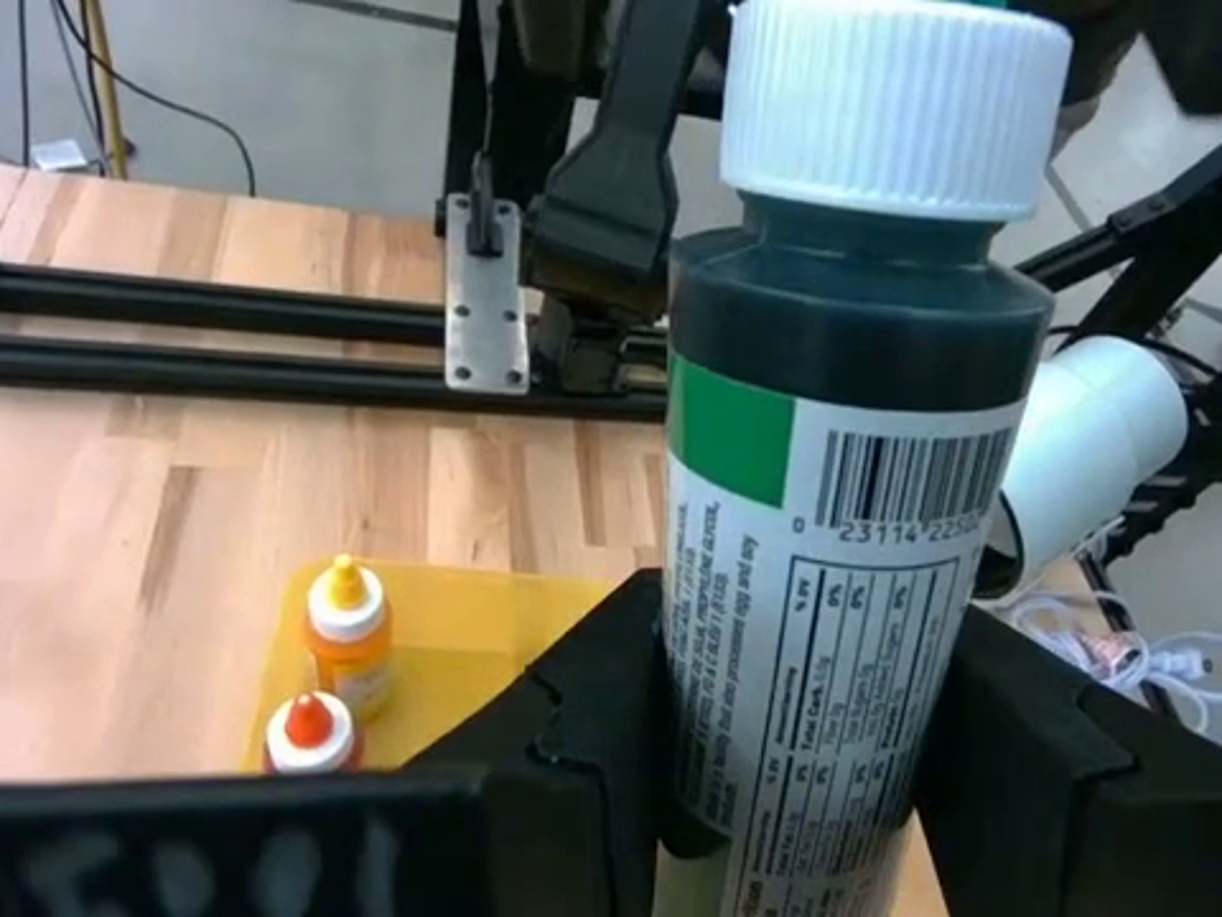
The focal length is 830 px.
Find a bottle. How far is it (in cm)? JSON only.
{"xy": [851, 327], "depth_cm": 6.0}
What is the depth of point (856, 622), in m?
0.070
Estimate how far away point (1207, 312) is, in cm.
238.5
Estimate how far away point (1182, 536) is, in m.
2.008
